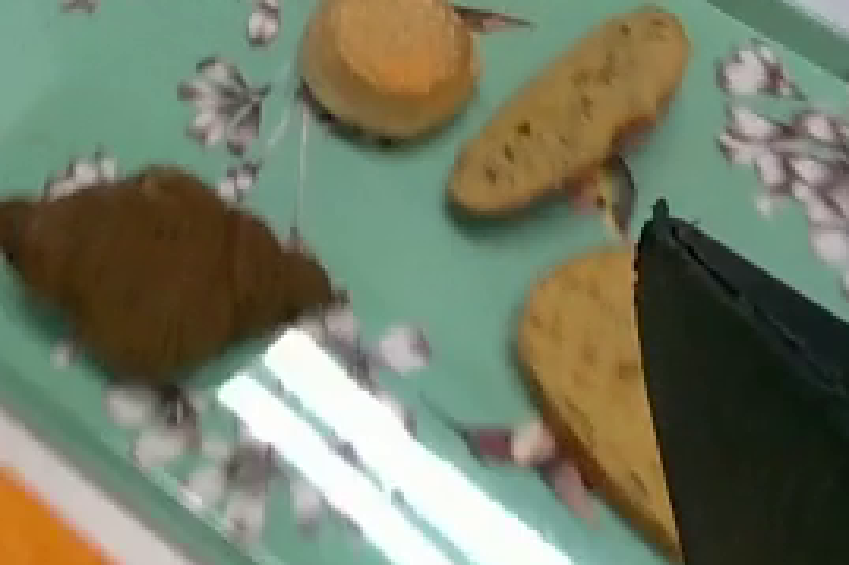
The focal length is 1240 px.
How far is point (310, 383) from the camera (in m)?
0.450
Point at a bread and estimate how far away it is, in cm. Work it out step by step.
Position in the image: (610, 86)
Endpoints: (462, 207), (680, 30)
Span in the image = sqrt((680 - 462)**2 + (207 - 30)**2) = 281 px
True span ~ 10.5 cm
Depth = focal length * true span / span in the image = 1240 * 10.5 / 281 = 46.3 cm
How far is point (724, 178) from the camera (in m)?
0.484
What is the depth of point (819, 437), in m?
0.095
